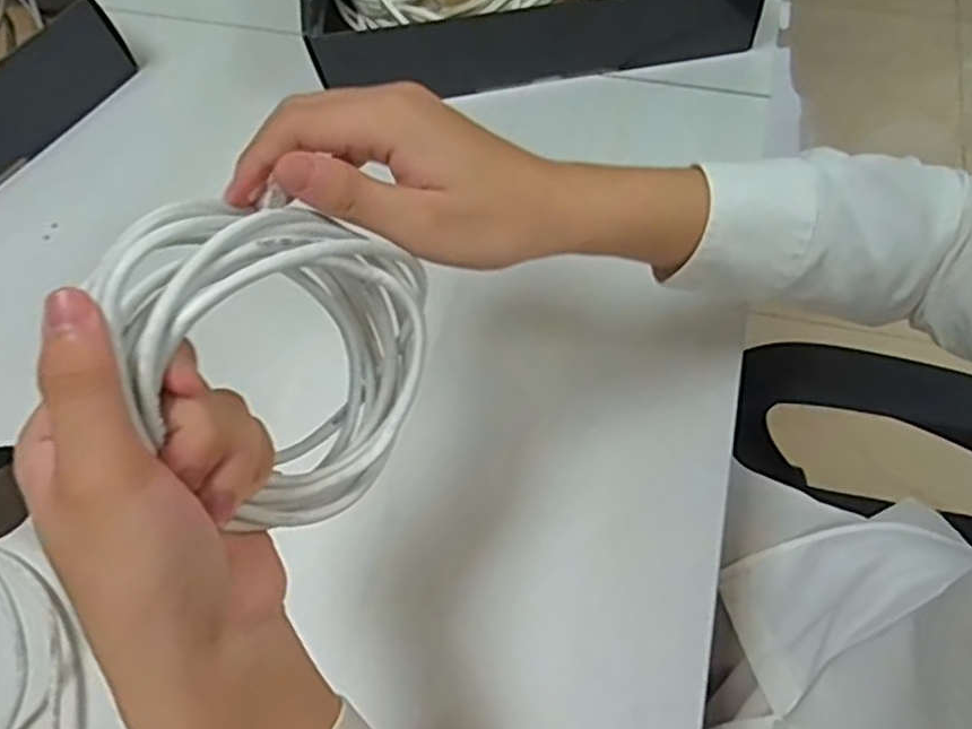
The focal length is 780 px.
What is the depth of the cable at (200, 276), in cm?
29.3
